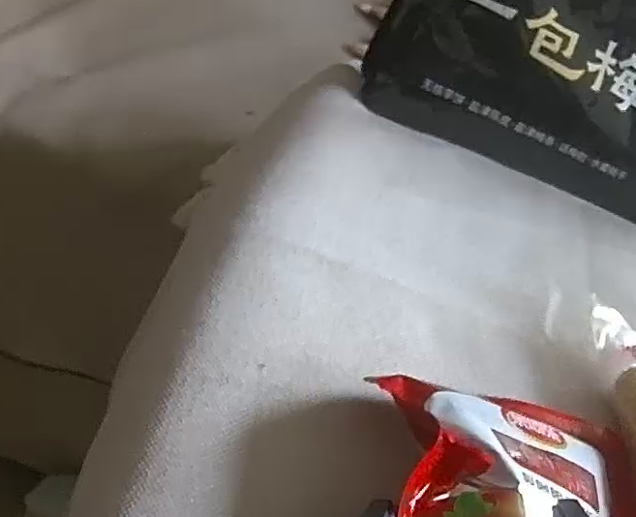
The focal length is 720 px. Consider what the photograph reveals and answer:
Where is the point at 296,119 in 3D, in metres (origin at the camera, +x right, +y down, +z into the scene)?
(-0.010, -0.060, 0.313)

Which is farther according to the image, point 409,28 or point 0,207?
point 0,207

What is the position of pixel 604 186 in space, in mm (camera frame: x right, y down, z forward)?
(141, -38, 340)

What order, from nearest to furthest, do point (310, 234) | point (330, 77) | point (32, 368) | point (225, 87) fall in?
point (310, 234) < point (330, 77) < point (225, 87) < point (32, 368)

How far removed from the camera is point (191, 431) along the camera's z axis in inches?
6.89

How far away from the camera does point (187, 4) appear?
0.525m

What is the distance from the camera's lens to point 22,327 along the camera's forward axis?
0.485m

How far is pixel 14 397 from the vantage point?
1.774ft

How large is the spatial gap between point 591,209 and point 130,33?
1.069 feet

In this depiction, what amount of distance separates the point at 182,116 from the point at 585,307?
26.8cm

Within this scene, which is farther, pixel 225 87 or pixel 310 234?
pixel 225 87

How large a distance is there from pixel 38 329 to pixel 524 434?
403 millimetres

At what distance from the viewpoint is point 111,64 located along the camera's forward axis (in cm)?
44.4

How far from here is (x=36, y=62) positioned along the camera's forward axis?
42.8 centimetres

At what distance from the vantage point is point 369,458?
186 millimetres

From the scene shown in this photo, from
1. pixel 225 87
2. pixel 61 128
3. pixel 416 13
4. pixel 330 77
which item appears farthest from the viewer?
pixel 225 87

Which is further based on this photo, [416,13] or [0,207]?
[0,207]

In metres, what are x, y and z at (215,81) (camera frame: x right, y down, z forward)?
(-0.070, -0.115, 0.463)

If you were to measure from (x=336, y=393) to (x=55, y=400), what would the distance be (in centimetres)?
40.3

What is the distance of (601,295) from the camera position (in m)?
0.290

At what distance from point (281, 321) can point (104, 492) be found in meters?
0.076

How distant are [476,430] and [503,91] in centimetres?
21.0

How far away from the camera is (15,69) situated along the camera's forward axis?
16.51 inches
